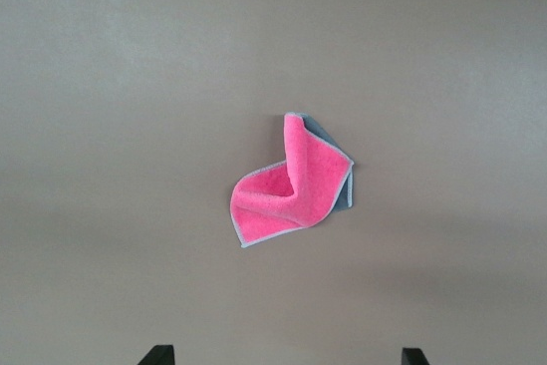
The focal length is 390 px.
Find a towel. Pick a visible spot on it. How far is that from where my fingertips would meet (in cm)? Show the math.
Where the fingertips would meet: at (291, 355), depth ≈ 16.4 cm
Towel: at (285, 197), depth ≈ 54.1 cm
Ahead = object depth - fingertip depth = 54.1 - 16.4 = 37.7 cm
Right of the fingertips ≈ -3.4 cm
Down from the fingertips ≈ -8.4 cm
Total distance = √(ahead² + right² + down²) = √(37.7² + (-3.4)² + (-8.4)²) = 38.8 cm
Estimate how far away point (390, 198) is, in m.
0.57
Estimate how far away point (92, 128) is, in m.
0.53
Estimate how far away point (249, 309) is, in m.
0.60
